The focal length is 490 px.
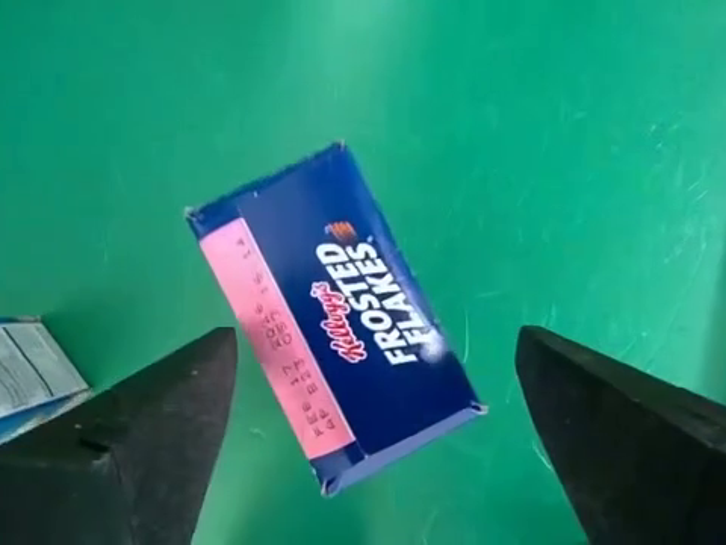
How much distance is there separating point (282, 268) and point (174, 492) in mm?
42

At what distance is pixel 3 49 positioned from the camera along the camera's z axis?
22.7 cm

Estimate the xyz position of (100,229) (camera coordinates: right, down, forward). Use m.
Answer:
(-0.122, -0.020, 0.223)

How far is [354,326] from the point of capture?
0.312 feet

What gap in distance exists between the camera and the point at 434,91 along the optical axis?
24.5cm

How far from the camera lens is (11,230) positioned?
0.717 feet

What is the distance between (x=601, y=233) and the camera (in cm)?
24.5

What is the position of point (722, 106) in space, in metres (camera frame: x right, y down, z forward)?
(0.185, -0.085, 0.259)

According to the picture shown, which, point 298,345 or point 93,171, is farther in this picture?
point 93,171

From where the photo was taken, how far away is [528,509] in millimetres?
228

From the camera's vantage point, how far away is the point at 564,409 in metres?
0.091

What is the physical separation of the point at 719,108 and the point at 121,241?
0.305 m

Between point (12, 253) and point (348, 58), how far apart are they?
0.601 ft

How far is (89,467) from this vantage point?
52 millimetres

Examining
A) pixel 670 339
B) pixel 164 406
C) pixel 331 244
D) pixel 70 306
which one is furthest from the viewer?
pixel 670 339

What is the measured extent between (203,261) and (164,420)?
0.542 feet

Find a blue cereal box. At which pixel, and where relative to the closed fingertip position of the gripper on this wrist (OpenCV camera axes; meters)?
(338,318), offset (-0.011, -0.010, -0.015)

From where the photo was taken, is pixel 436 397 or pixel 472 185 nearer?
pixel 436 397
